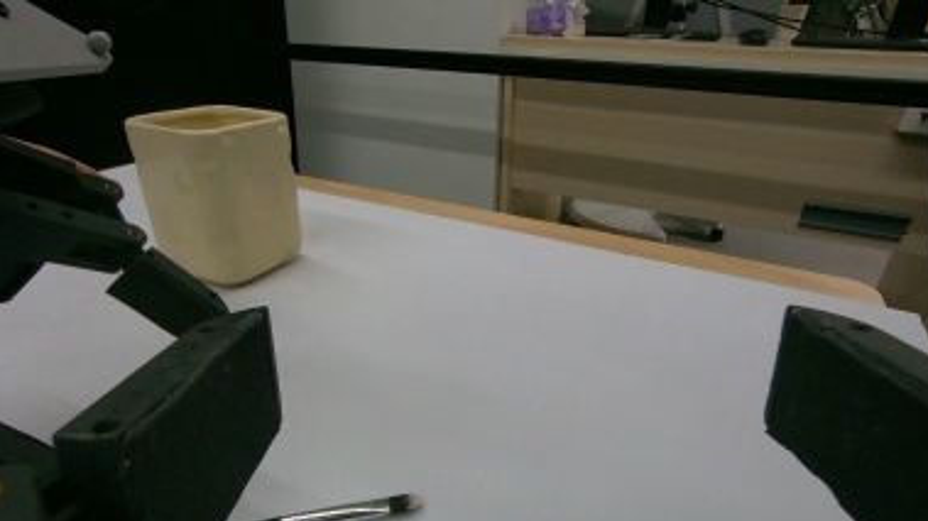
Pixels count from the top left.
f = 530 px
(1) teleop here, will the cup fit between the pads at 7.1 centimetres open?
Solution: no
